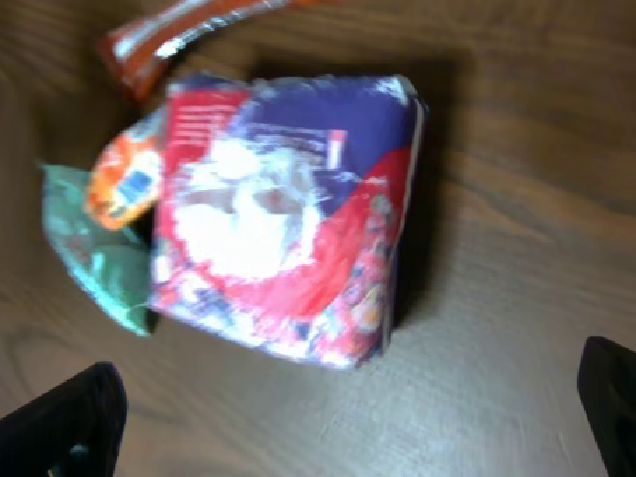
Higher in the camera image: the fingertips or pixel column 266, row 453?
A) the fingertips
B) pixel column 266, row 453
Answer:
A) the fingertips
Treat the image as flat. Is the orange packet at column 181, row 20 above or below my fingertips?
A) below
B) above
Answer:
B) above
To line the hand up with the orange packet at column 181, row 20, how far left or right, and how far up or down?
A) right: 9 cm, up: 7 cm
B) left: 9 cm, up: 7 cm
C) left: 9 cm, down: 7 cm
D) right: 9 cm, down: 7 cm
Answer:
B) left: 9 cm, up: 7 cm
